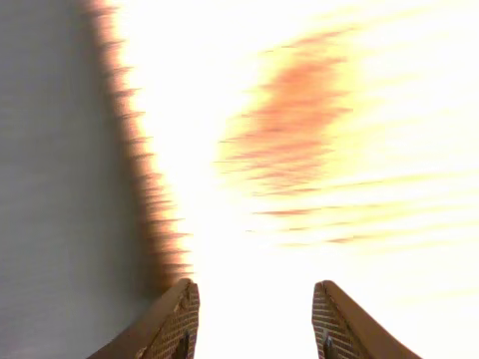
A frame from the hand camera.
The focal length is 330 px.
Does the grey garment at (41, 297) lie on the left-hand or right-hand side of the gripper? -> Left
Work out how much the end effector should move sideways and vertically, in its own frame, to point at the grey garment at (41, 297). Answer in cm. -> 11.5 centimetres left, 5.9 centimetres down
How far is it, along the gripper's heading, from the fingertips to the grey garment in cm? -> 5.7 centimetres
